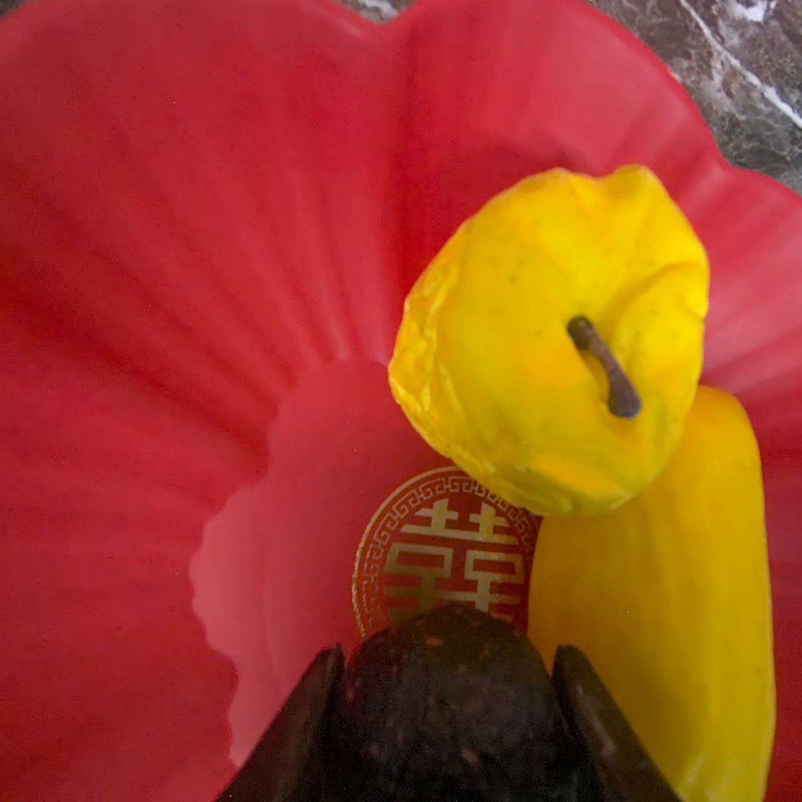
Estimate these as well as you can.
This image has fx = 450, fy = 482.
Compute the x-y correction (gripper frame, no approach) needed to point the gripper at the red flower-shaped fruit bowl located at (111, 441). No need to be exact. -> Shift 7 centimeters to the left and 4 centimeters up.
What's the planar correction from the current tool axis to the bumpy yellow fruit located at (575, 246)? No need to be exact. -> The in-plane displacement from the gripper axis to the bumpy yellow fruit located at (575, 246) amounts to 2 centimeters to the right and 8 centimeters up.
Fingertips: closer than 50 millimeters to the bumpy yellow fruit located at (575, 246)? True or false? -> False.
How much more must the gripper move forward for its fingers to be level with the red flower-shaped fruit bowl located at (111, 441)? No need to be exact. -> Around 2 centimeters to go.
